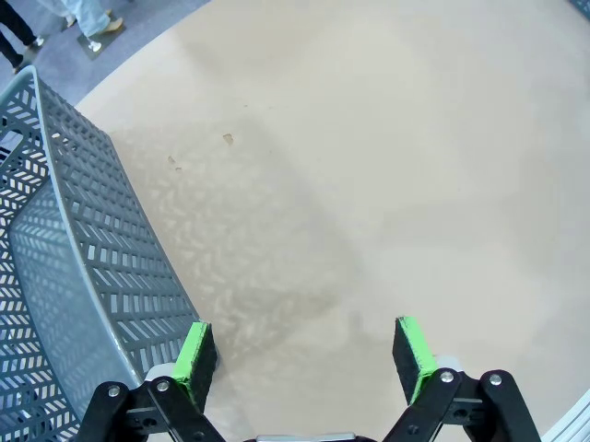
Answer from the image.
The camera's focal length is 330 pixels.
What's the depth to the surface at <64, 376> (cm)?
27.4 cm.

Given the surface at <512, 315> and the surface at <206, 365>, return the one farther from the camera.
The surface at <512, 315>.

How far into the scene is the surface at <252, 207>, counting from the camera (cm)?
27.9 cm.

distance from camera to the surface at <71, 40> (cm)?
165.5 cm.

